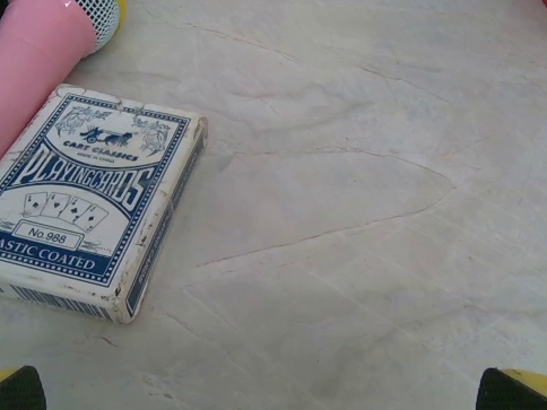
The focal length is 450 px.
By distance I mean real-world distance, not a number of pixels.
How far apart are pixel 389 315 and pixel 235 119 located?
4.51 inches

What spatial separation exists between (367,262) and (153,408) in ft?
0.30

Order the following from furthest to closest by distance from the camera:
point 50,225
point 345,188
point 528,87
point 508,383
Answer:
point 528,87
point 345,188
point 50,225
point 508,383

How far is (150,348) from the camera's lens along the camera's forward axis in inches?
5.64

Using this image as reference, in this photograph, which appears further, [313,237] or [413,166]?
[413,166]

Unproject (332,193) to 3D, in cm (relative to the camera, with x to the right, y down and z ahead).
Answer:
(2.5, -0.5, 19.1)

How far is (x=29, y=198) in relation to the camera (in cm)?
15.1

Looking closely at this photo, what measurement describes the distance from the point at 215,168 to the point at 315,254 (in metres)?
0.06

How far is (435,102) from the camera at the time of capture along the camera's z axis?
0.23 metres

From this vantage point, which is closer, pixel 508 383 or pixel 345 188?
pixel 508 383

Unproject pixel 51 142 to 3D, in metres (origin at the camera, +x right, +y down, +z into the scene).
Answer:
(-0.085, -0.024, 0.168)

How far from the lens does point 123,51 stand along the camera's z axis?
239 mm

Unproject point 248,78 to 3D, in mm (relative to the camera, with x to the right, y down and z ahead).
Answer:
(-13, -66, 234)

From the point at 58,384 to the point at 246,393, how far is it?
59 millimetres

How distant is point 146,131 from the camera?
0.18 m

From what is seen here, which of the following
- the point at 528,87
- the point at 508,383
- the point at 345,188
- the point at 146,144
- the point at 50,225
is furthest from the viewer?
the point at 528,87

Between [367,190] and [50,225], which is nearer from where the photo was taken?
[50,225]

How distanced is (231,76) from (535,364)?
7.28 inches

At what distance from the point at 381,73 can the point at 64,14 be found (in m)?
0.16

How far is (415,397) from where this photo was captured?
14.2cm

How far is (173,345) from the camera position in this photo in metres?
0.14

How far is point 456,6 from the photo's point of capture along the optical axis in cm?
29.9

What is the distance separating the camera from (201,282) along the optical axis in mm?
160
